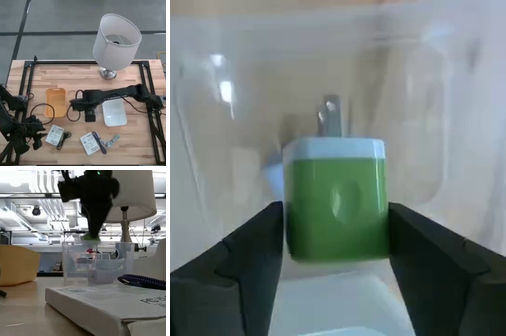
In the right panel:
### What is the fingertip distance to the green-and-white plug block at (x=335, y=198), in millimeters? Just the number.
14

